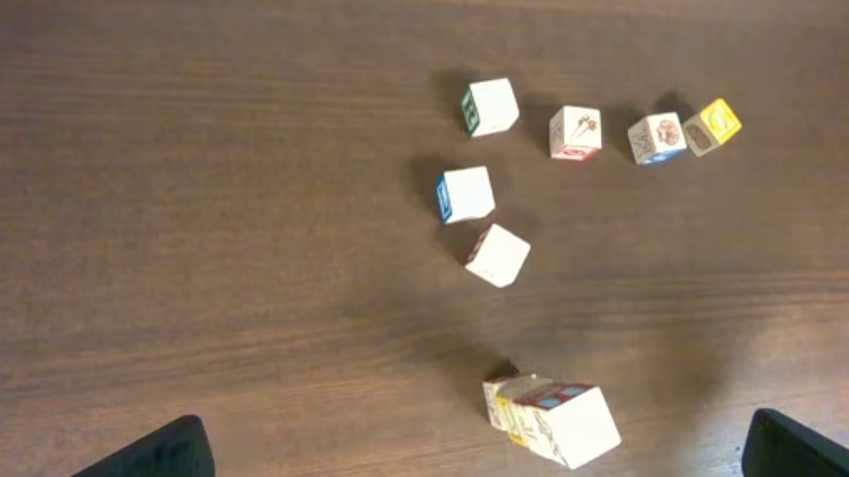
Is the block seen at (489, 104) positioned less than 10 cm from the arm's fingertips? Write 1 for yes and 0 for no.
0

